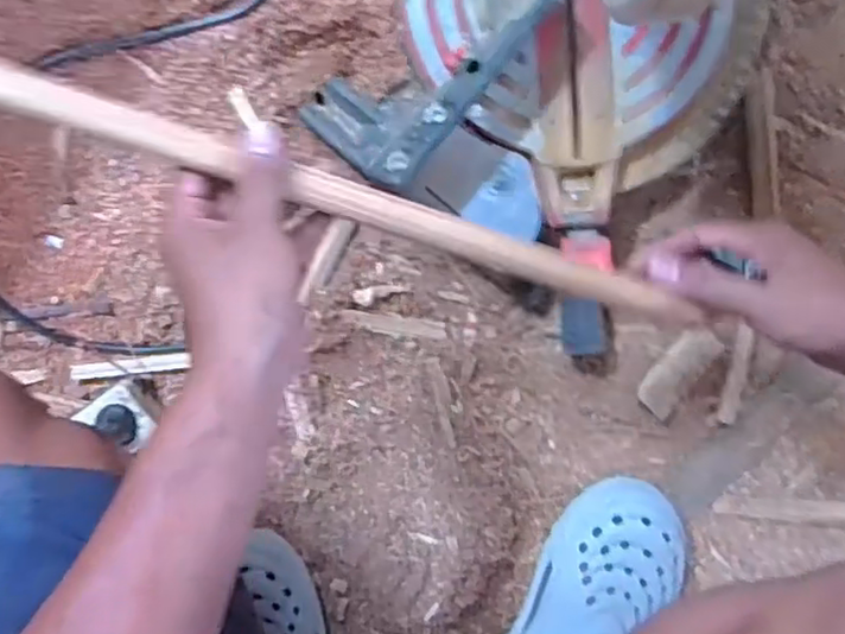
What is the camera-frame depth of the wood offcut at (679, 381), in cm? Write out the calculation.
Opposite edges: (712, 331), (647, 410)
Actual size across the view ≈ 9.5 cm
Size in the image = √((712 - 647)² + (410 - 331)²) = 102 px
Focal length ≈ 780 px
Distance = focal length · actual size / size in the image = 780 · 9.5 / 102 = 72.6 cm
